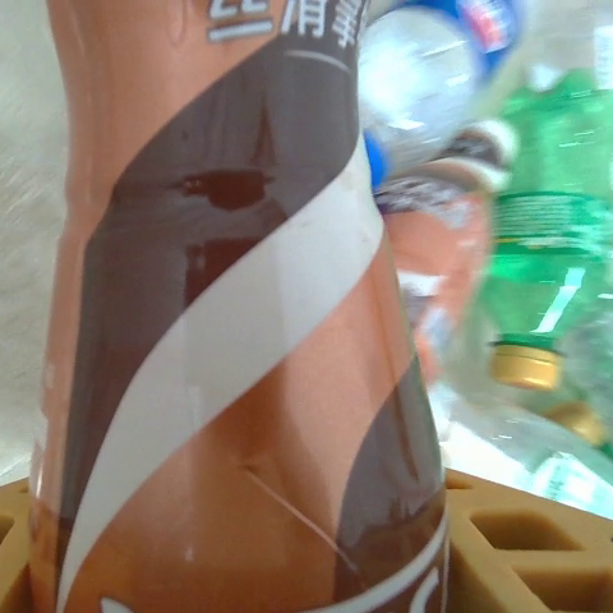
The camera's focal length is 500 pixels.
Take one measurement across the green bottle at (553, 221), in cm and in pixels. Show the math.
Real span ≈ 16.3 cm
Edges: (535, 389), (571, 70)
Span in the image = sqrt((571 - 535)^2 + (389 - 70)^2) = 321 px
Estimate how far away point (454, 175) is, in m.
0.196
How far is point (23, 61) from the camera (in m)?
0.154
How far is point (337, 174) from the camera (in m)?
0.060
